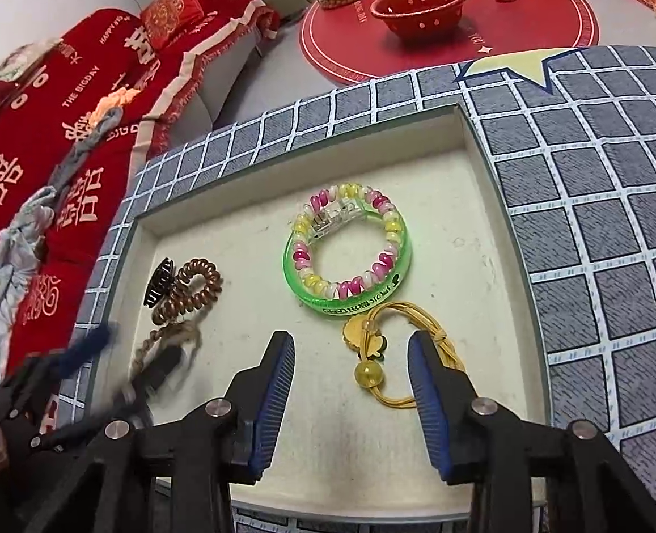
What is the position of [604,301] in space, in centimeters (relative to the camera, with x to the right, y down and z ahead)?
(13.5, 1.9, 13.1)

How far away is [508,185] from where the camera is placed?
18.4 centimetres

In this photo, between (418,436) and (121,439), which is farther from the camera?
(418,436)

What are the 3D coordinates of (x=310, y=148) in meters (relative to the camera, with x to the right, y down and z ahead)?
(-0.012, -0.078, 0.224)

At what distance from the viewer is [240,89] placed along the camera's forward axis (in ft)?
5.67

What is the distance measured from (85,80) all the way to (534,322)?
1939mm

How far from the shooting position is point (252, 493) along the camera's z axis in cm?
15.9

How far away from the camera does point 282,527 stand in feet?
0.48

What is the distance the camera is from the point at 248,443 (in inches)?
2.82

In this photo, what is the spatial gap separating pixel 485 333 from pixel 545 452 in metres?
0.10

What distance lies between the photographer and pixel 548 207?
16.7 cm

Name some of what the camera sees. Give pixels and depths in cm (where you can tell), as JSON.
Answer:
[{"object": "pink-yellow bead bracelet", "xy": [347, 236]}, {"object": "brown coil bracelet", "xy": [191, 290]}, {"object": "tan braided rope ring", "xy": [160, 346]}, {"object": "yellow cord bracelet", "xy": [404, 360]}, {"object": "black hair clip", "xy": [159, 287], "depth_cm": 24.5}, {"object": "red basket", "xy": [424, 9]}]

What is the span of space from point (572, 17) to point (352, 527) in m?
0.77

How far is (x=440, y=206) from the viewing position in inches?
7.71

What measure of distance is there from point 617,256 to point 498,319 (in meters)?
0.08

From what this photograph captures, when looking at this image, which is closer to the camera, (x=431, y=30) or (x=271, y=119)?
(x=271, y=119)

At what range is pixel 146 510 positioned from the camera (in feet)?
0.19

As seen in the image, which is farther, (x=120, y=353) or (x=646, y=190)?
(x=120, y=353)
